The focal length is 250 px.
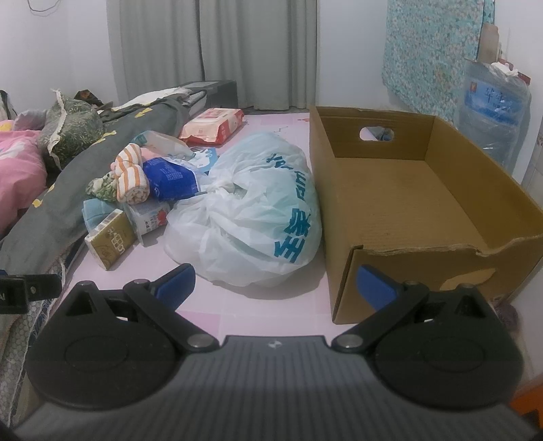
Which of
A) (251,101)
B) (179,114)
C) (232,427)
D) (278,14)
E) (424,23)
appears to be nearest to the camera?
(232,427)

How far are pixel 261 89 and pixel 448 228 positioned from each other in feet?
7.83

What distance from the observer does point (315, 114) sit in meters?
0.39

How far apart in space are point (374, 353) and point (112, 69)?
3.22 m

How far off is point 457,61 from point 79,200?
1548mm

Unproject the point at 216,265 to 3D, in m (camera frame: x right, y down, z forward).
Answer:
(-0.061, 0.054, 0.253)

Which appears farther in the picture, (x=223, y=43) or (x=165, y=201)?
(x=223, y=43)

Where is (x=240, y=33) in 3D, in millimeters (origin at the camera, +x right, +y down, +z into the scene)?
(-345, -1721, 1986)

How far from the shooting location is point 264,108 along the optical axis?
7.970 feet

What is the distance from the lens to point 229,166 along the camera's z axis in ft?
1.06

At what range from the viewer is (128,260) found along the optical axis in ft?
1.01

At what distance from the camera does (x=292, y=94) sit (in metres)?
2.32

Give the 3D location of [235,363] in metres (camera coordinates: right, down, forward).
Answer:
(-0.009, 0.034, 0.050)

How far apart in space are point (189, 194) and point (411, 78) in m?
1.71

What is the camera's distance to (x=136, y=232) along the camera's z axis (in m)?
0.33

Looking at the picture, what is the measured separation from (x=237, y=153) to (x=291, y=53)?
7.311ft

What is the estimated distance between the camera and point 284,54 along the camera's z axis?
2057 mm

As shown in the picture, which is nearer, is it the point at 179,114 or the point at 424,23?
the point at 179,114

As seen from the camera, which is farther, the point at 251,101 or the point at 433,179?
the point at 251,101

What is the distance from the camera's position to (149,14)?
6.019 ft

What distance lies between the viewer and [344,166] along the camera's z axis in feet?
1.56

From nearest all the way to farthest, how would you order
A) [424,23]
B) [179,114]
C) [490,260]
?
[490,260]
[179,114]
[424,23]

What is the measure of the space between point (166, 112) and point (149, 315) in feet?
2.29
